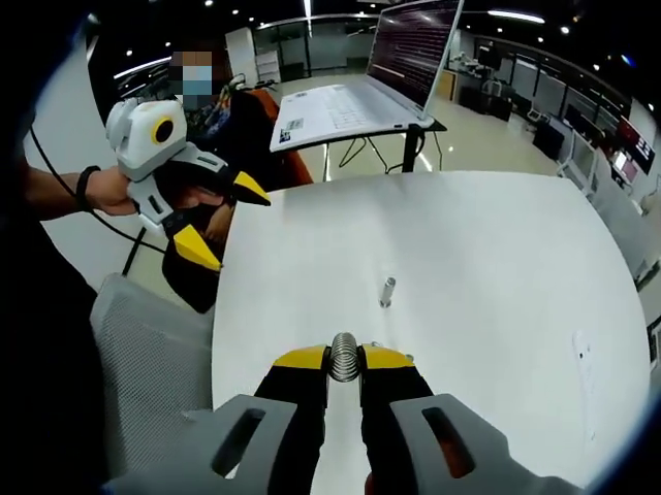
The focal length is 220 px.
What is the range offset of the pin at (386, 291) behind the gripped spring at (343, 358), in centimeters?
13.3 cm
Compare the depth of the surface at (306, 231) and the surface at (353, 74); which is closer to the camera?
The surface at (306, 231)
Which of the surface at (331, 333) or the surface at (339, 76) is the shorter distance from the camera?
The surface at (331, 333)
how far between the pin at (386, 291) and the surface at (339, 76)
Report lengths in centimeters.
555.6 cm
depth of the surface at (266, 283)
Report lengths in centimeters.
30.5 cm
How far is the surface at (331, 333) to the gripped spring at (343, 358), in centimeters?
15.8 cm
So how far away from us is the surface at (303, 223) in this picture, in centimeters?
37.1 cm
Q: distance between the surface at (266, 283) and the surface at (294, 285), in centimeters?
4.4 cm
